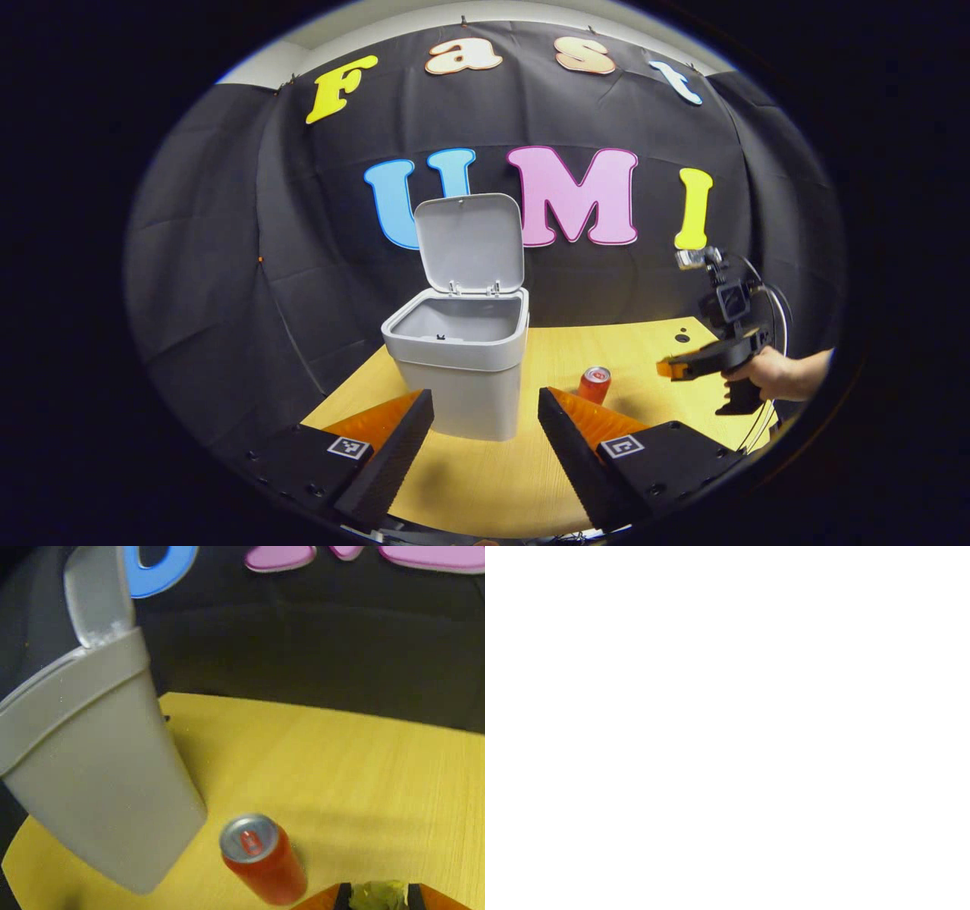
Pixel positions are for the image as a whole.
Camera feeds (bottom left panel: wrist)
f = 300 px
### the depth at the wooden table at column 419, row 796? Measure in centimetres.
Its depth is about 34.5 centimeters.

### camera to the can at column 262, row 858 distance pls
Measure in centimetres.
It's roughly 22.9 centimeters from the lens.

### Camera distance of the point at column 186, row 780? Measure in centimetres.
Estimated at 38.3 centimeters.

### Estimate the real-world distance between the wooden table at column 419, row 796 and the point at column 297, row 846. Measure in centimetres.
Approximately 19.7 centimeters.

